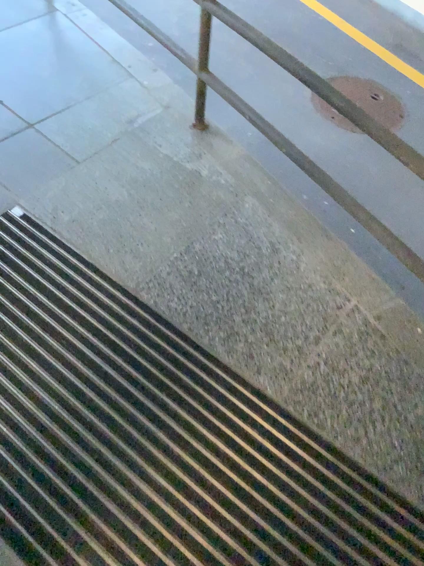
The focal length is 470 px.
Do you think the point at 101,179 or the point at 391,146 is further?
the point at 101,179

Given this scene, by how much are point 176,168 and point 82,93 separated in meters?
0.61

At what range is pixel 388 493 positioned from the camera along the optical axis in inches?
44.9

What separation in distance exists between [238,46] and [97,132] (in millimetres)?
2600

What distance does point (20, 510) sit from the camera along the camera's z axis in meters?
1.05

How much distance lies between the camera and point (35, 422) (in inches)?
46.2

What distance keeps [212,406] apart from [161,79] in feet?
5.06

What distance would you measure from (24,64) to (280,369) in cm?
177

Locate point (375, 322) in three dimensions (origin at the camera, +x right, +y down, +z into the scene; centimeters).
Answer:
(50, 14, 143)

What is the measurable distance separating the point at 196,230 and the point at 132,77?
3.09 ft

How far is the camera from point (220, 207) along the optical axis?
167cm

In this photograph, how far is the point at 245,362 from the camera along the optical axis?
1316 millimetres

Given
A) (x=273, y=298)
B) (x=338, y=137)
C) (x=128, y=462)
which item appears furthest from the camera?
(x=338, y=137)

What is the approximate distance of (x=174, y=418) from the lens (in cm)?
121

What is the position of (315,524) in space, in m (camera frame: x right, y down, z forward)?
(0.24, 0.57, 1.09)

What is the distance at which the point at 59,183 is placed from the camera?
1674mm

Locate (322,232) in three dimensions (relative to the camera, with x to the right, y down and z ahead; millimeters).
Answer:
(395, -160, 1672)

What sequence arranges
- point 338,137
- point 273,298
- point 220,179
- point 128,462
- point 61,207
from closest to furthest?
point 128,462 < point 273,298 < point 61,207 < point 220,179 < point 338,137

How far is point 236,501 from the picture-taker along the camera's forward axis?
1.10 metres

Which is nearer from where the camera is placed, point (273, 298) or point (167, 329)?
point (167, 329)

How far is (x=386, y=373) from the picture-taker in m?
1.33

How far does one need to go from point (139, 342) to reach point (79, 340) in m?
0.17

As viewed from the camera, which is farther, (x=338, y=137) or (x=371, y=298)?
(x=338, y=137)
